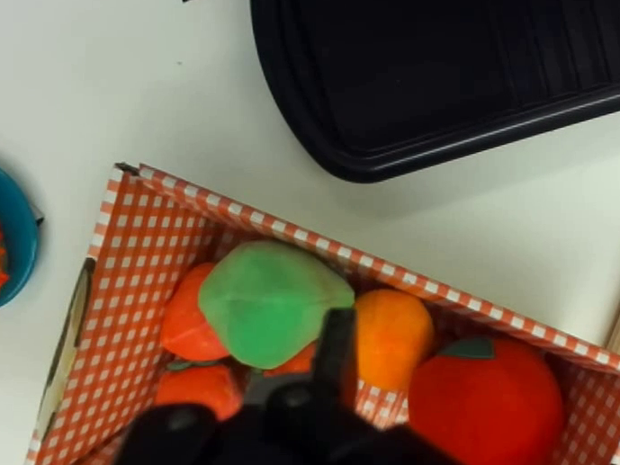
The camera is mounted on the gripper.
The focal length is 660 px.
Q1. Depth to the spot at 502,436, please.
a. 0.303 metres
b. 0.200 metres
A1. a

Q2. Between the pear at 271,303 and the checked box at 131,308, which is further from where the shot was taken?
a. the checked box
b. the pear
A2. a

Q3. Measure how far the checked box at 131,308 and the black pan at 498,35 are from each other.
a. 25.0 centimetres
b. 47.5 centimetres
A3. a

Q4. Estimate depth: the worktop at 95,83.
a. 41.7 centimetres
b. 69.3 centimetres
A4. a

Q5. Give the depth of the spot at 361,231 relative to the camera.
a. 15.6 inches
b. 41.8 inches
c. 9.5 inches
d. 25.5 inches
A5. a

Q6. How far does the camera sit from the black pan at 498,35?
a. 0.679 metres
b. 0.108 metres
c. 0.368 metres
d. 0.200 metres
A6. c

